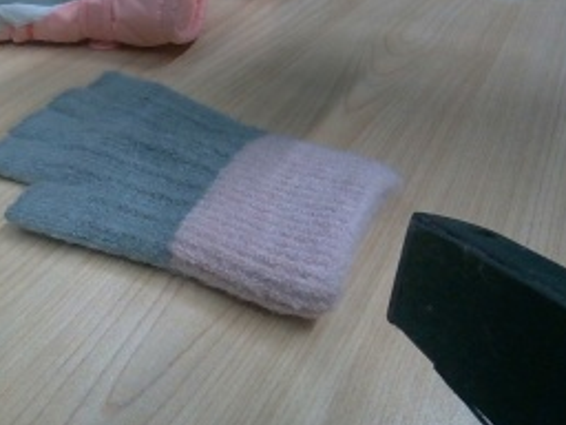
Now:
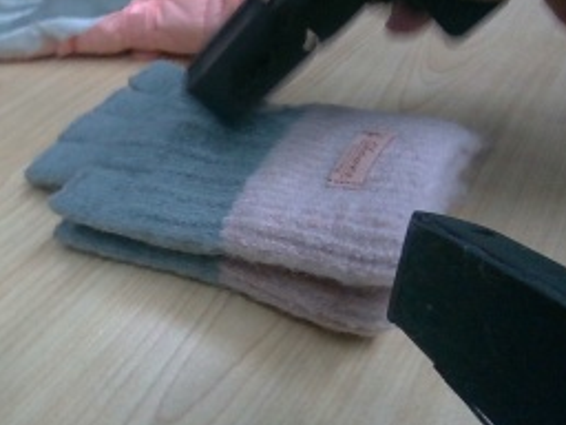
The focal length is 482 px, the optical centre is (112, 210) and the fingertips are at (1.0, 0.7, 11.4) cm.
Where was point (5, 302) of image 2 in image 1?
out of view
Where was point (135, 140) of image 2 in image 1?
[89, 145]
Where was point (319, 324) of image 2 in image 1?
[265, 306]
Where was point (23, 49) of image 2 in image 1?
out of view
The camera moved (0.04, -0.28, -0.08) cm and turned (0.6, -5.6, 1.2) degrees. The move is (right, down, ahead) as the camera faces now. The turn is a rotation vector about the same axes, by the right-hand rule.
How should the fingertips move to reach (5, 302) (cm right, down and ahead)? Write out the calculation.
In image 1: out of view, so can't triangulate
Depth by eye ≈ 17.2 cm
Right of the camera = (x - centre x) * depth / focal length = (5 - 112) * 17.2 / 482 = -3.8 cm
Down from the camera = (y - centre y) * depth / focal length = (302 - 210) * 17.2 / 482 = 3.3 cm
Offset = (right, down, depth) - fingertips = (-3.8, 3.3, 17.2) - (1.0, 0.7, 11.4) = (-4.8, 2.6, 5.8) cm
Between the fingers? no
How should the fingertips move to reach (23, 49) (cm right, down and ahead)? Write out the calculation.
In image 1: out of view, so can't triangulate
Depth by eye ≈ 32.8 cm
Right of the camera = (x - centre x) * depth / focal length = (23 - 112) * 32.8 / 482 = -6.1 cm
Down from the camera = (y - centre y) * depth / focal length = (49 - 210) * 32.8 / 482 = -11.0 cm
Offset = (right, down, depth) - fingertips = (-6.1, -11.0, 32.8) - (1.0, 0.7, 11.4) = (-7.1, -11.7, 21.4) cm
Between the fingers? no
